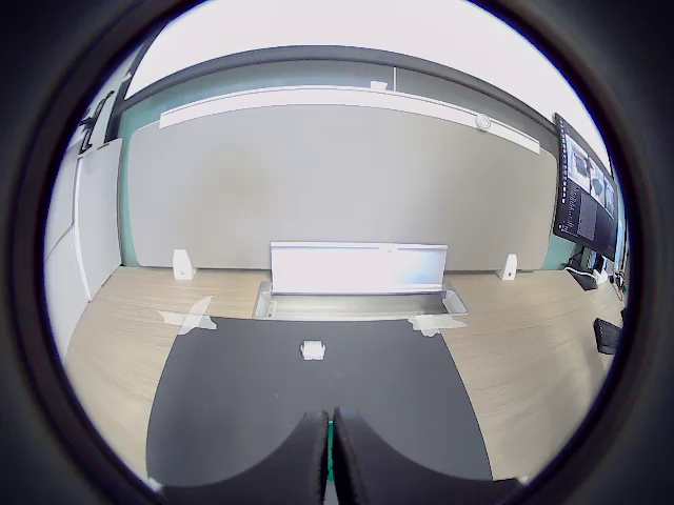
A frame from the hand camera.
[request] Does the point at (x=144, y=331) sit beyond the 60 centimeters mark from the camera?
(1) Yes
(2) No
[reply] 2
[request] What's the front-to-back distance from the point at (x=536, y=368) to the point at (x=532, y=139), relative to the camera?
(1) 7.7 centimeters
(2) 11.1 centimeters
[reply] 2
[request] What's the 3D distance the white terminal located at (x=312, y=350) to the point at (x=463, y=269)?
(1) 67.7 centimeters
(2) 35.2 centimeters
[reply] 2
[request] How far off is the point at (x=385, y=277) from whoever took this picture?
(1) 160.6 centimeters
(2) 92.0 centimeters
(3) 30.2 centimeters
(4) 52.7 centimeters
[reply] 4
[request] More than 24 centimeters between the camera and the white terminal located at (x=312, y=350)?
(1) No
(2) Yes
[reply] 2
